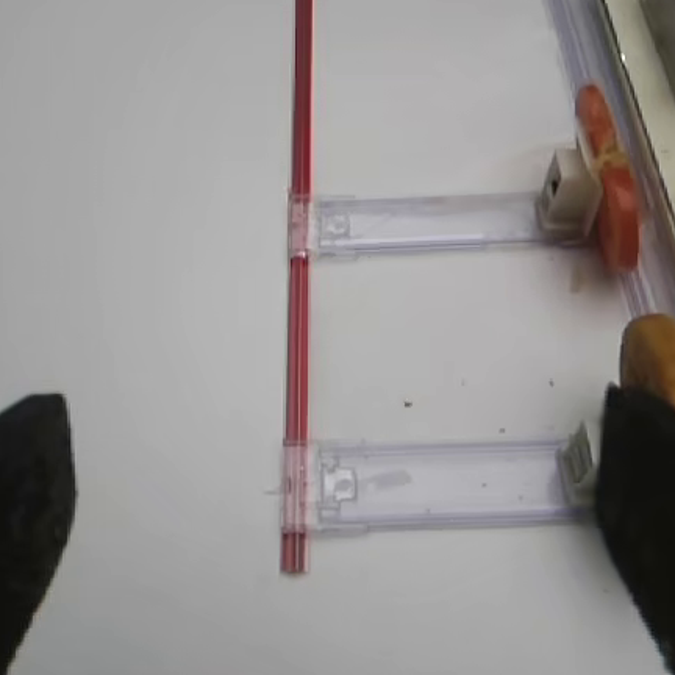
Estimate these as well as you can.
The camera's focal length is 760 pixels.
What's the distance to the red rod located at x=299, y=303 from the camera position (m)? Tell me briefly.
0.383 meters.
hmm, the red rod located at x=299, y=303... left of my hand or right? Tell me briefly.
Looks like left.
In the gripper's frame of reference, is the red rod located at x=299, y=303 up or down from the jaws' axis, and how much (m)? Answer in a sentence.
Move the gripper 0.086 meters down.
